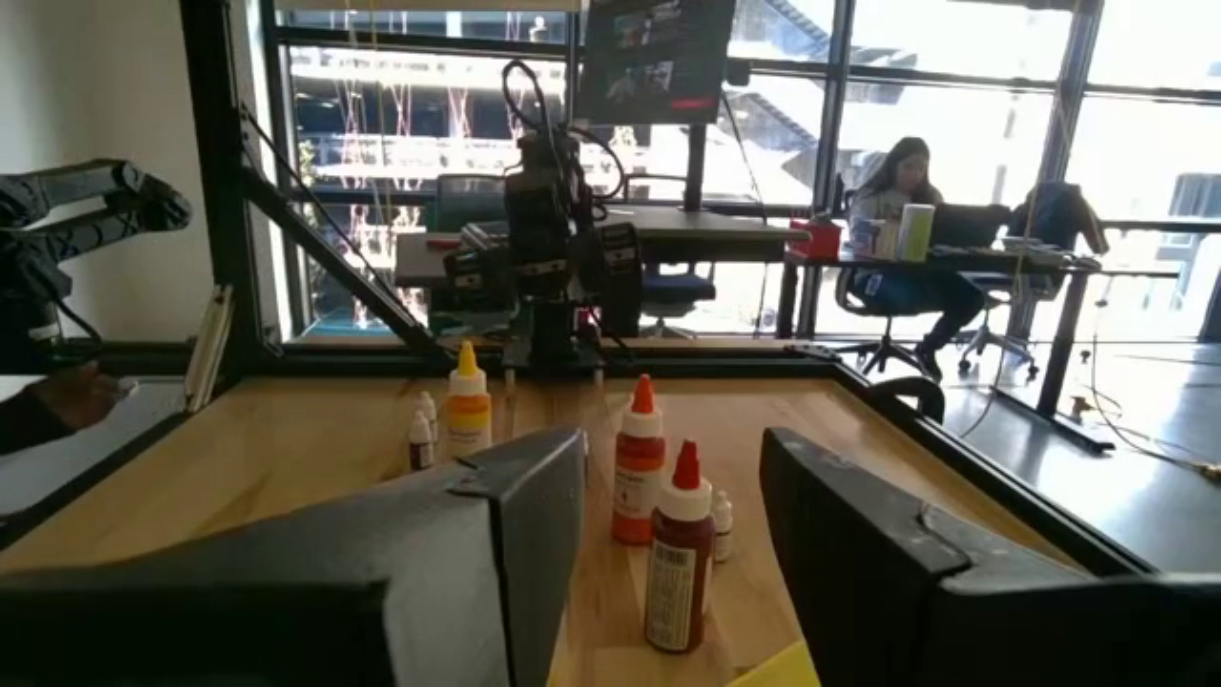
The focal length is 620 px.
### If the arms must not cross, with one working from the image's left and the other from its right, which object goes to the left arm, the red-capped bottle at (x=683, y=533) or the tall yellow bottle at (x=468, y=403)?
the tall yellow bottle

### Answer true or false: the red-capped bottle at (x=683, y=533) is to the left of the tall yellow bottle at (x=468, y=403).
false

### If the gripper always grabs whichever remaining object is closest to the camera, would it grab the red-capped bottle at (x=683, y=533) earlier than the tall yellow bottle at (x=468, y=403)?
yes

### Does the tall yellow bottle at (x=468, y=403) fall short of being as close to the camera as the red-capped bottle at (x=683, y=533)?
yes

